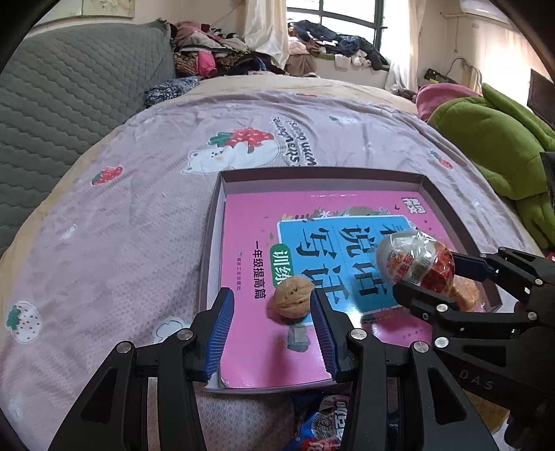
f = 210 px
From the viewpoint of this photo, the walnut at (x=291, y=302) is 15.0 centimetres away.
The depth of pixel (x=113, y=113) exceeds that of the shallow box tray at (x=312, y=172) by 30.2 centimetres.
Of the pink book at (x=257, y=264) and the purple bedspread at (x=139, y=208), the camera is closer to the pink book.
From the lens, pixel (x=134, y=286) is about 16.9 centimetres away.
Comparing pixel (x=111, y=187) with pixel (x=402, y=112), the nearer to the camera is pixel (x=111, y=187).
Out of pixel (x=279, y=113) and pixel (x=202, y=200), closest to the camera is pixel (x=202, y=200).
